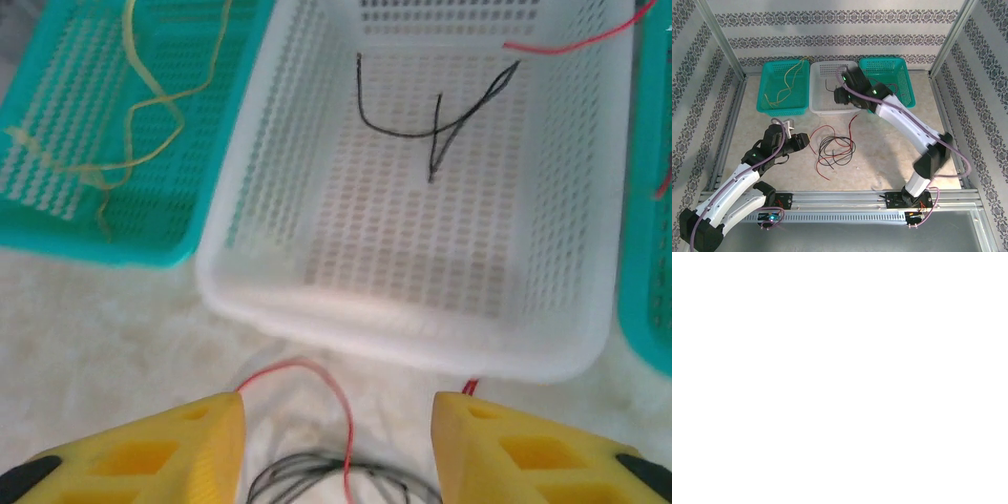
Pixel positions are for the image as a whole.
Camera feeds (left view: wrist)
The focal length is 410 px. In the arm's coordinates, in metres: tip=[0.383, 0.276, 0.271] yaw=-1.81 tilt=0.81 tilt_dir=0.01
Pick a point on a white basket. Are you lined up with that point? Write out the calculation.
White basket: at (420, 352)
Going straight down, the gripper lands at: (419, 400)
Offset right in the picture ≈ 0.010 m
Offset up in the picture ≈ 0.028 m
Picture right, in the arm's axes = (cos(yaw), sin(yaw)) = (cos(-1.81), sin(-1.81)) = (-0.237, -0.972)
Picture up, in the arm's axes = (-sin(yaw), cos(yaw)) = (0.972, -0.237)
Move = offset right × picture right + offset up × picture up = 0.010 × (-0.237, -0.972) + 0.028 × (0.972, -0.237) = (0.025, -0.016) m
Goal = tip + move = (0.383, 0.276) + (0.025, -0.016) = (0.408, 0.260) m
Length of the move = √(0.025² + (-0.016)²) = 0.030 m
Lined up (within 0.02 m)? 0.030 ≥ 0.02, so no
